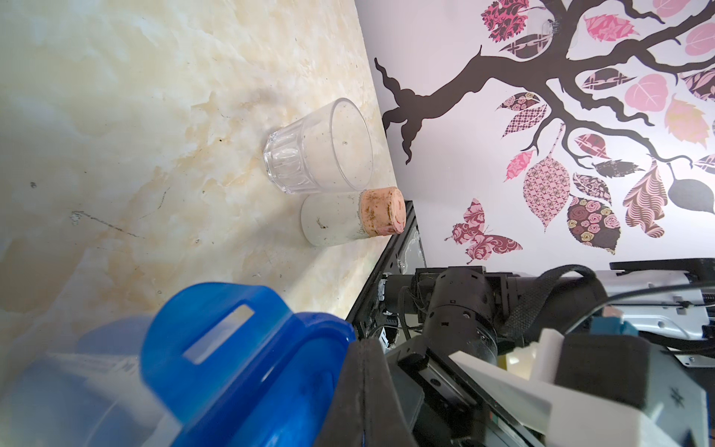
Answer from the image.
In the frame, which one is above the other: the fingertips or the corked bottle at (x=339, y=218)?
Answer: The corked bottle at (x=339, y=218)
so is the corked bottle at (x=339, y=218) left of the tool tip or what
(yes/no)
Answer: Yes
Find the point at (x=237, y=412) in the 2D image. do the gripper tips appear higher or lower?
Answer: Higher
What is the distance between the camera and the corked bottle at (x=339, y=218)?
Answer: 27.6 centimetres
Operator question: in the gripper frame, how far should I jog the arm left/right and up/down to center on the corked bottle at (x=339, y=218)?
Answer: 2.4 centimetres to the left, 4.0 centimetres down
